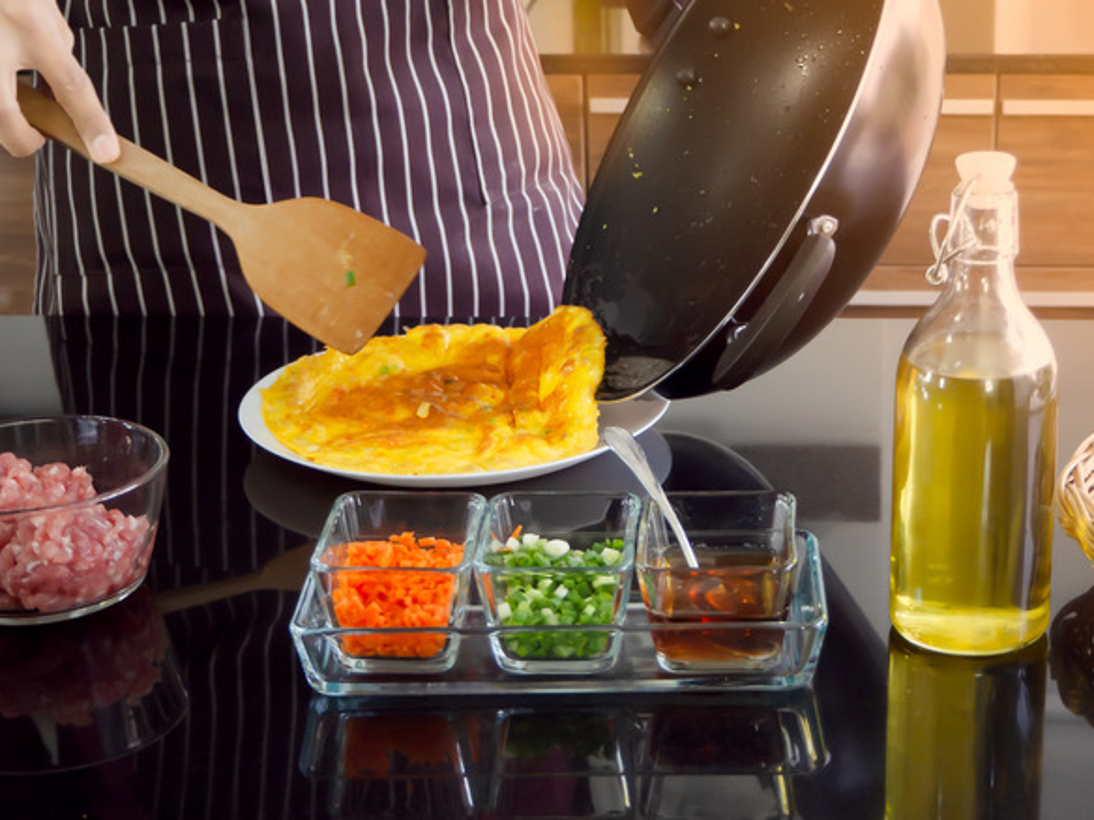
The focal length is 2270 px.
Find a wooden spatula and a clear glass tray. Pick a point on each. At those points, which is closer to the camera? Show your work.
Wooden spatula: pixel (276, 240), depth: about 144.3 cm
Clear glass tray: pixel (555, 676), depth: about 112.1 cm
Depths: 112.1 < 144.3
Answer: clear glass tray
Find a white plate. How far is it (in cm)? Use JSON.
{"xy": [606, 416], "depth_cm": 145.0}
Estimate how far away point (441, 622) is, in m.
1.12
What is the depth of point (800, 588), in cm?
114.5
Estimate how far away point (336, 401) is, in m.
1.46
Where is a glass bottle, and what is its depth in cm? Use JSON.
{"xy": [973, 437], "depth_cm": 111.8}
